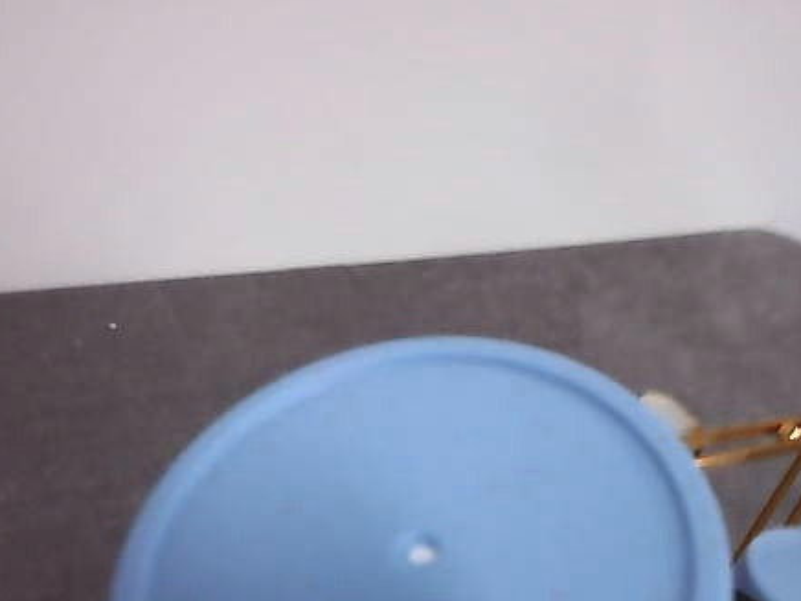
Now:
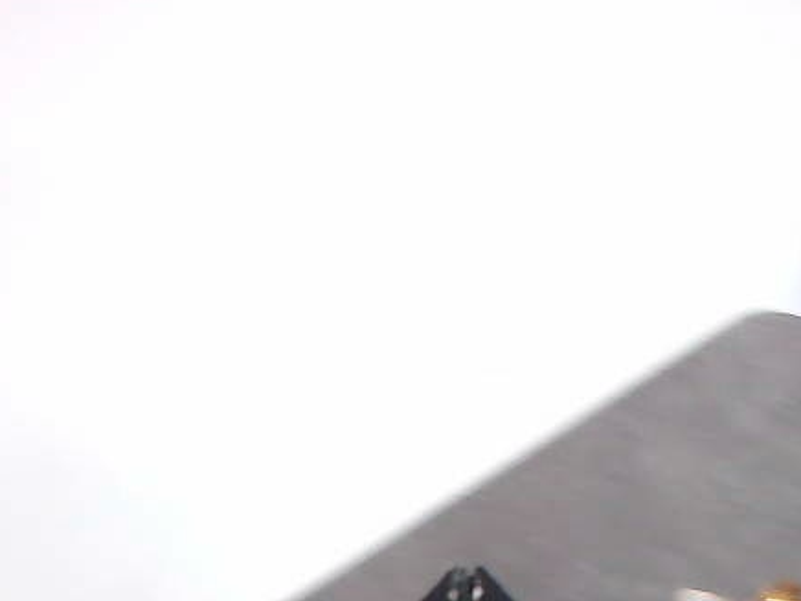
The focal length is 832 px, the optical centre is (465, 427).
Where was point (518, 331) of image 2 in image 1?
[501, 77]
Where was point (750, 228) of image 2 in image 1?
out of view
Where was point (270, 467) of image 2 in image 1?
[76, 62]
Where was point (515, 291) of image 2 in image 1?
[518, 14]
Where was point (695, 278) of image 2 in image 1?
[728, 144]
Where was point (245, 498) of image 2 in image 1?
[19, 88]
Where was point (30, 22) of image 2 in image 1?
out of view
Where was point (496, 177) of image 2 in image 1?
out of view
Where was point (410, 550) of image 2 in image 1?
[246, 296]
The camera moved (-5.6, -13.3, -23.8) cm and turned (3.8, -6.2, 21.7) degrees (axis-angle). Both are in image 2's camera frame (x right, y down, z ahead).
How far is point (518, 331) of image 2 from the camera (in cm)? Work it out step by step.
Same point in image 1: (501, 77)
Lens distortion: small
With the camera's turn undone = (501, 77) rotated by (-3.8, 6.2, -21.7) degrees = (468, 133)
Shift in y = 133 - 331 = -198 px
Pixels from centre = 133 - 427 = -294 px
Depth = (focal length * move down - pixels from centre * move ahead) / shift = (832 * (-13.3) - (-294) * (-23.8)) / (-198) = (-11065.6 - 6997.2) / (-198) = -18062.8 / (-198) = 91.2 cm
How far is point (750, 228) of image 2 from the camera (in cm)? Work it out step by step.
Same point in image 1: out of view, so can't triangulate
Depth by eye: about 111.0 cm
